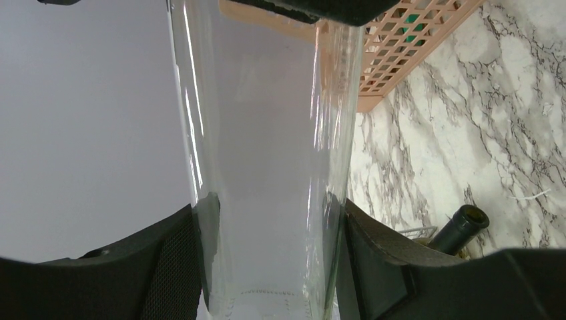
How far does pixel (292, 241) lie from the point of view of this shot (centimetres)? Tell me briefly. Pixel (292, 241) is at a depth of 9.5 centimetres.
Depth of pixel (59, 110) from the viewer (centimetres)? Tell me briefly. The camera is separated from pixel (59, 110) by 58.4 centimetres.
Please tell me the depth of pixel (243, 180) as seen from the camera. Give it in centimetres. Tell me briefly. The camera is separated from pixel (243, 180) by 8.7 centimetres.
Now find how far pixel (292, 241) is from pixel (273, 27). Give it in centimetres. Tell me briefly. A string stretched from pixel (273, 27) to pixel (292, 241) would measure 6.4 centimetres.
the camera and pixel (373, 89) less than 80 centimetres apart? Yes.
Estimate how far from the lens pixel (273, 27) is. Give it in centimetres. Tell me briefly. In this image, the depth of pixel (273, 27) is roughly 6.9 centimetres.
